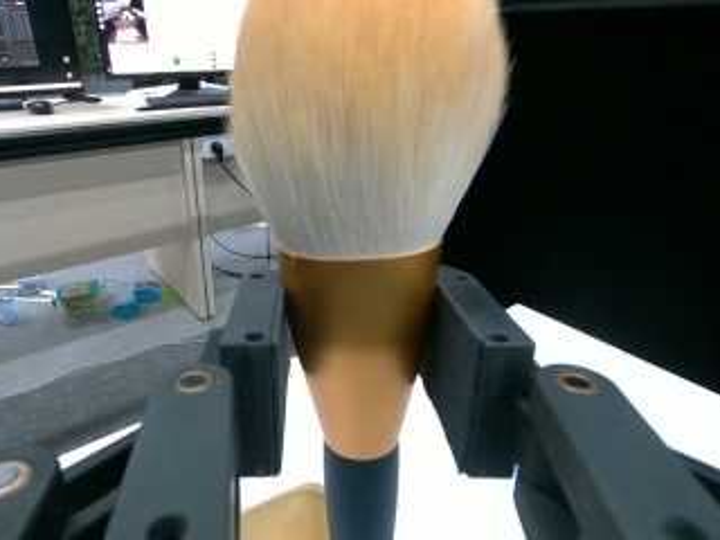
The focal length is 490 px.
Query: What distance is point (73,280) from the camera at (cm)?
Result: 192.8 cm
Query: Tell which is farther away: point (520,426) or point (649,340).
Result: point (649,340)
Query: distance from camera to point (475,214) (cm)?
Result: 139.8 cm
Query: Need depth of point (426,241) from the camera. I need it in cm.
Result: 8.3 cm
Query: What's the z-distance of point (415,194) from the camera (cm)?
Result: 7.6 cm
Query: How far does the camera sit from point (77,248) (cm)?
Result: 139.6 cm
Query: Measure how far point (77,248) and point (426,241) are from each other. I need it in cm.
Result: 157.5 cm
